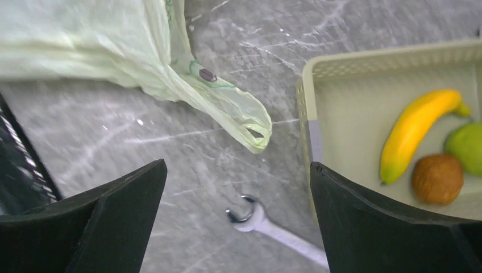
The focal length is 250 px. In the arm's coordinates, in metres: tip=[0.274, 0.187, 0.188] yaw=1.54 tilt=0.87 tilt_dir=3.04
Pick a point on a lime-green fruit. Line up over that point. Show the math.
Lime-green fruit: at (467, 146)
Where the gripper would land: (231, 149)
Gap right in the picture ≈ 0.299 m
Gap up in the picture ≈ 0.003 m
Picture right, in the arm's axes = (cos(yaw), sin(yaw)) = (cos(1.54), sin(1.54)) = (0.031, 1.000)
Picture up, in the arm's axes = (-sin(yaw), cos(yaw)) = (-1.000, 0.031)
Move = gap right × picture right + gap up × picture up = 0.299 × (0.031, 1.000) + 0.003 × (-1.000, 0.031) = (0.006, 0.299) m
Target = tip + move = (0.274, 0.187) + (0.006, 0.299) = (0.280, 0.486) m
Distance to move = √(0.006² + 0.299²) = 0.299 m
Lined up already (within 0.02 m)? 0.299 ≥ 0.02, so no
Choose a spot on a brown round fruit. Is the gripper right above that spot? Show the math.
Brown round fruit: at (436, 178)
Where the gripper would land: (231, 149)
Gap right in the picture ≈ 0.260 m
Gap up in the picture ≈ -0.037 m
Picture right, in the arm's axes = (cos(yaw), sin(yaw)) = (cos(1.54), sin(1.54)) = (0.031, 1.000)
Picture up, in the arm's axes = (-sin(yaw), cos(yaw)) = (-1.000, 0.031)
Move = gap right × picture right + gap up × picture up = 0.260 × (0.031, 1.000) + (-0.037) × (-1.000, 0.031) = (0.045, 0.259) m
Target = tip + move = (0.274, 0.187) + (0.045, 0.259) = (0.319, 0.446) m
Distance to move = √(0.045² + 0.259²) = 0.263 m
Lined up (within 0.02 m)? 0.263 ≥ 0.02, so no
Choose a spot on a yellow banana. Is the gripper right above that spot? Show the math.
Yellow banana: at (418, 132)
Where the gripper would land: (231, 149)
Gap right in the picture ≈ 0.236 m
Gap up in the picture ≈ 0.022 m
Picture right, in the arm's axes = (cos(yaw), sin(yaw)) = (cos(1.54), sin(1.54)) = (0.031, 1.000)
Picture up, in the arm's axes = (-sin(yaw), cos(yaw)) = (-1.000, 0.031)
Move = gap right × picture right + gap up × picture up = 0.236 × (0.031, 1.000) + 0.022 × (-1.000, 0.031) = (-0.015, 0.237) m
Target = tip + move = (0.274, 0.187) + (-0.015, 0.237) = (0.259, 0.424) m
Distance to move = √((-0.015)² + 0.237²) = 0.237 m
Lined up (within 0.02 m)? 0.237 ≥ 0.02, so no
